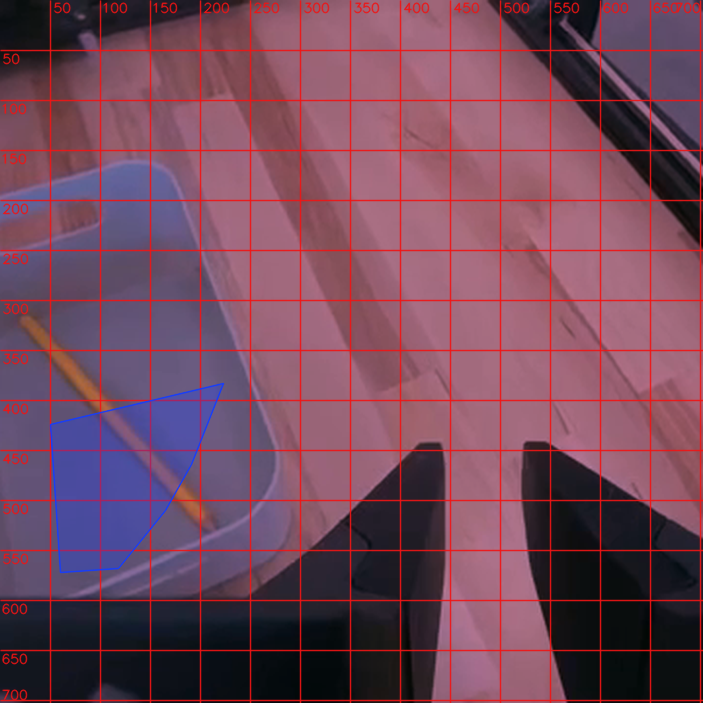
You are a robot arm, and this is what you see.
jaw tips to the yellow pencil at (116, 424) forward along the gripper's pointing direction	18.9 centimetres
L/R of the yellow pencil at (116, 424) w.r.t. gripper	Left
